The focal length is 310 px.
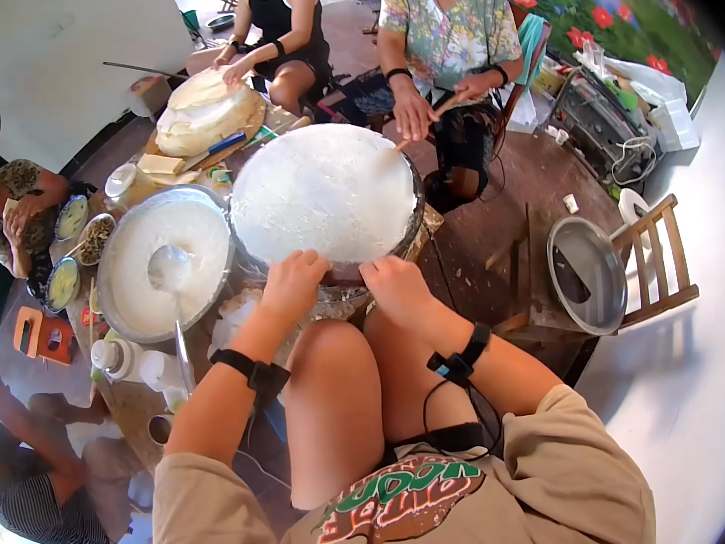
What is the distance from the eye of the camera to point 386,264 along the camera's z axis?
1.351ft

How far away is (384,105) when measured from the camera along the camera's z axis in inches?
35.64

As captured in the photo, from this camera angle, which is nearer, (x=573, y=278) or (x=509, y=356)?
(x=509, y=356)

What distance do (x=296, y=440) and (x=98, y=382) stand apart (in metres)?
0.597

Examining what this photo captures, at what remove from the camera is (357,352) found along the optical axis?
408mm

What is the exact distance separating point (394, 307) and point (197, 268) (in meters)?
0.437

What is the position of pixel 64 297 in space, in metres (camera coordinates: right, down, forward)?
(-0.853, 0.059, 0.564)

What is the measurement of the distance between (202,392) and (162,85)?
2158 millimetres

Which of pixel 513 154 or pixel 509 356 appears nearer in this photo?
pixel 509 356

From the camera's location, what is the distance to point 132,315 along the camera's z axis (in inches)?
20.99

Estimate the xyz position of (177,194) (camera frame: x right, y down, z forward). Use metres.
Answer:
(-0.439, -0.197, 0.624)

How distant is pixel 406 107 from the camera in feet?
1.984

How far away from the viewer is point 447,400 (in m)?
0.494

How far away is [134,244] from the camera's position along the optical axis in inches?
23.60

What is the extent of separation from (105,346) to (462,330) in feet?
1.917

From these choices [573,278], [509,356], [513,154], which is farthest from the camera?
[513,154]

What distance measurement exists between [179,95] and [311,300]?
3.271 feet

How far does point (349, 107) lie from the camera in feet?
2.876

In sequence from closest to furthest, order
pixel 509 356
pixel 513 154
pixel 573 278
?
pixel 509 356 → pixel 573 278 → pixel 513 154

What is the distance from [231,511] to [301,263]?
0.311 meters

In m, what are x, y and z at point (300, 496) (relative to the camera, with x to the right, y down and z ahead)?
(-0.088, 0.365, 0.392)

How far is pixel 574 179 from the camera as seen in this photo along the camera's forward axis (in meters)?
1.335
